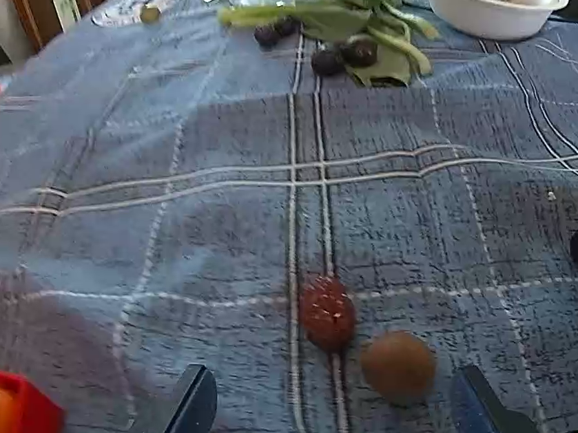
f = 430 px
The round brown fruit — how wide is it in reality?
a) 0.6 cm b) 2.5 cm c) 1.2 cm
b
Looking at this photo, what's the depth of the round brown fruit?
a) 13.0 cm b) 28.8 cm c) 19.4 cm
a
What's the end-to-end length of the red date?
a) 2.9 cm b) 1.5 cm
a
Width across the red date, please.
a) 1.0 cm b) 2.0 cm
b
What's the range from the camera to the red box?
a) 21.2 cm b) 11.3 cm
b
